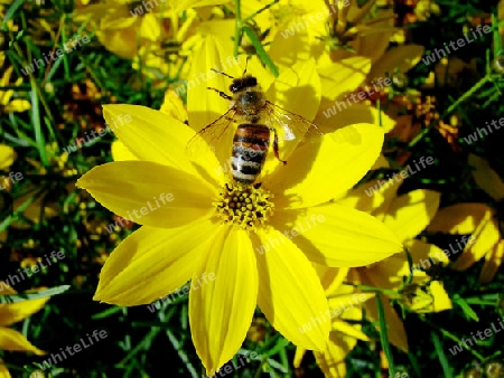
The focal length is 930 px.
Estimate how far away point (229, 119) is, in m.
0.123
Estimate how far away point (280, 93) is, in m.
0.125
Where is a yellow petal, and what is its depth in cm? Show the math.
Location: (149, 192)
Endpoints: (77, 180), (211, 204)
Size in the image = √((211 − 77)² + (204 − 180)²) = 136 px
Physical size ≈ 1.7 cm
Distance from the camera = focal length × physical size / size in the image = 930 × 1.7 / 136 = 11.6 cm
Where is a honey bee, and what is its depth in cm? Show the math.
Location: (253, 129)
Endpoints: (201, 130), (322, 133)
Size in the image = √((322 − 201)² + (133 − 130)²) = 121 px
Physical size ≈ 1.6 cm
Distance from the camera = focal length × physical size / size in the image = 930 × 1.6 / 121 = 12.3 cm
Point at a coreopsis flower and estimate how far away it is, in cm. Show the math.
Location: (235, 216)
Endpoints: (77, 182), (393, 236)
Size in the image = √((393 − 77)² + (236 − 182)²) = 321 px
Physical size ≈ 4.1 cm
Distance from the camera = focal length × physical size / size in the image = 930 × 4.1 / 321 = 11.9 cm
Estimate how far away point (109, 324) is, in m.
0.158
